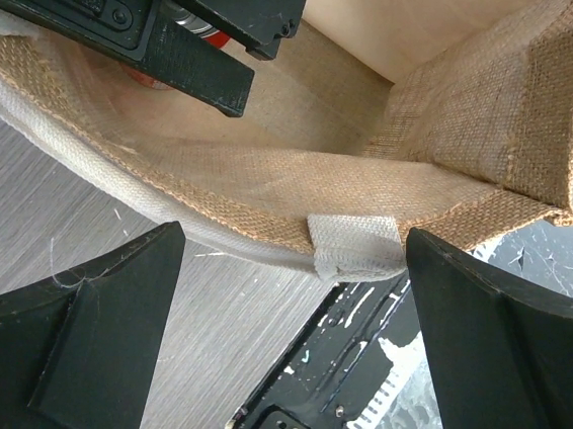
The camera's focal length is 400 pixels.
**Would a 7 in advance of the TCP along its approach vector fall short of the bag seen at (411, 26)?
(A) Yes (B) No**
(A) Yes

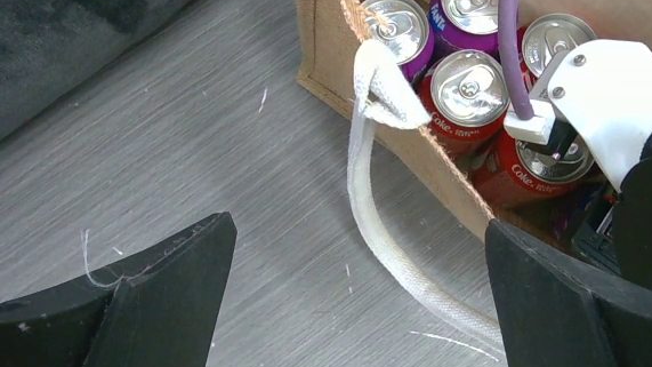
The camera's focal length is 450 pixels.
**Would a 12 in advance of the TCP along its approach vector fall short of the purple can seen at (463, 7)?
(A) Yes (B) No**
(B) No

